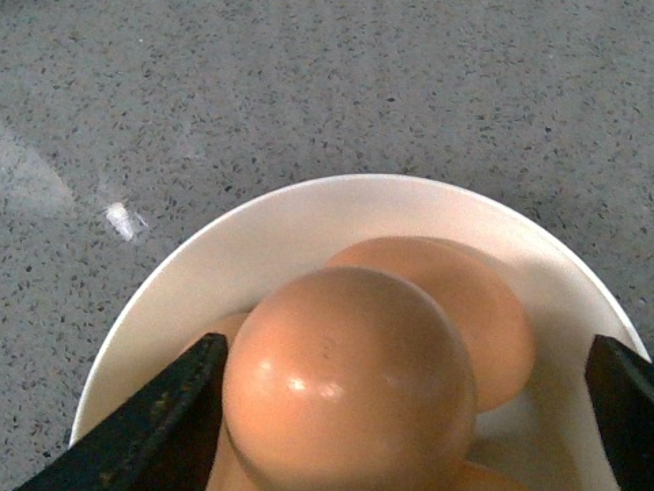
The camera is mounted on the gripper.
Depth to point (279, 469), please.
8.0 cm.
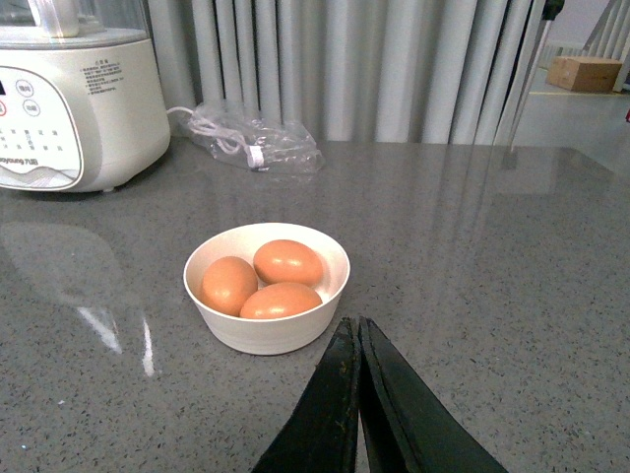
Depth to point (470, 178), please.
55.6 cm.
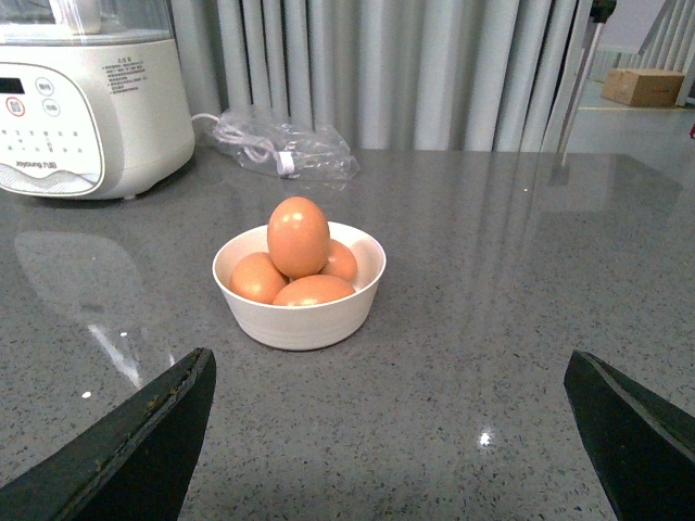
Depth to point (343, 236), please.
34.5 cm.
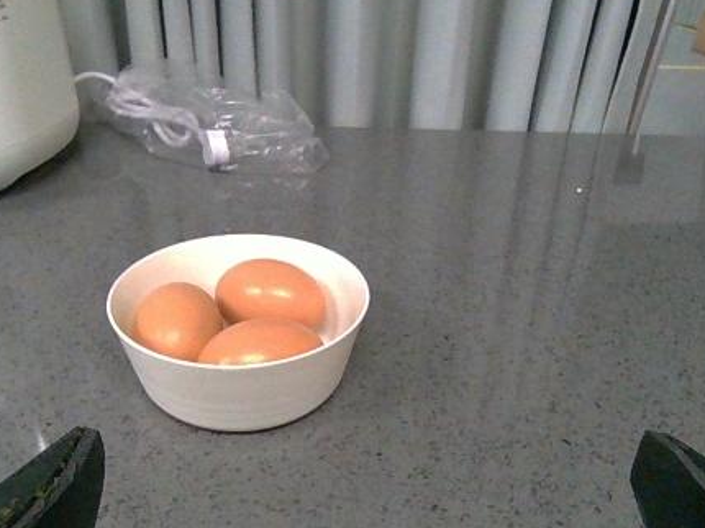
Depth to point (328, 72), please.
71.4 cm.
